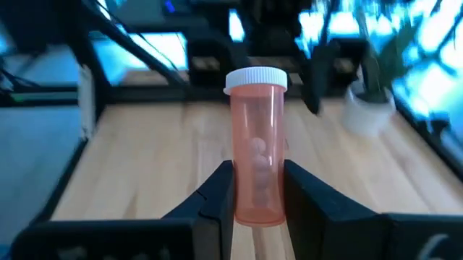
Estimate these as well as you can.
the pink bottle width estimate: 0.021m.
true length of the pink bottle: 0.063m.
distance from camera to the pink bottle: 0.093m.
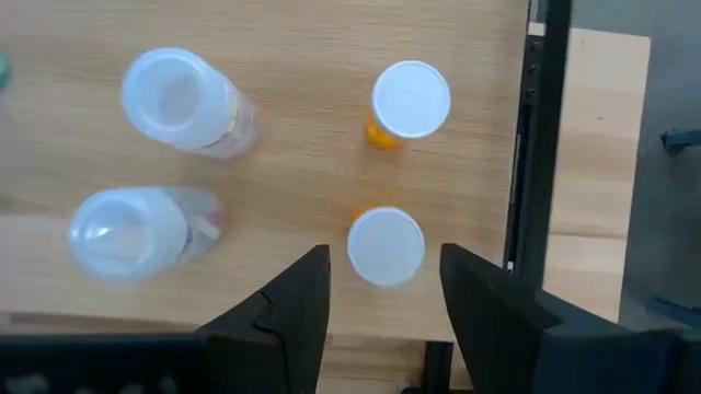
the white cap at pixel <386, 236> width estimate: 0.026m.
distance from camera to the white cap at pixel <386, 236>: 0.120m.
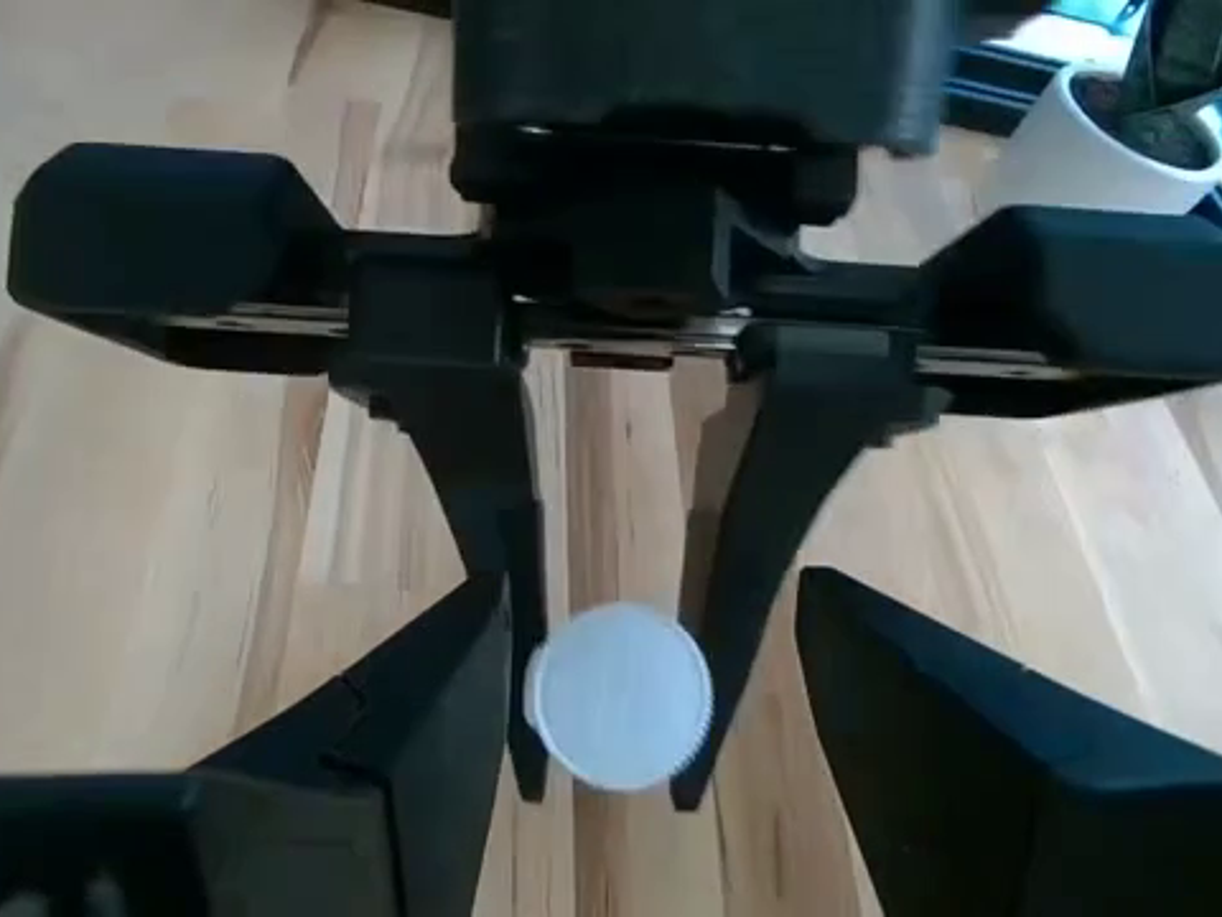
distance from camera to the white cap at pixel <619, 691>: 0.120m.
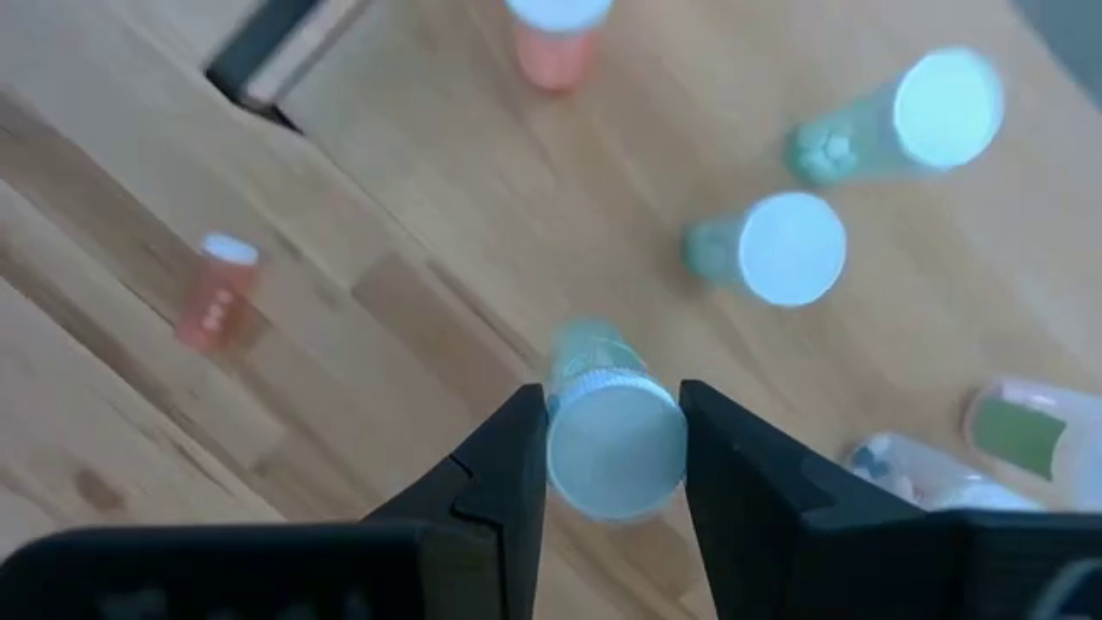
distance from camera to the orange bottle at pixel <231, 257>: 0.304m.
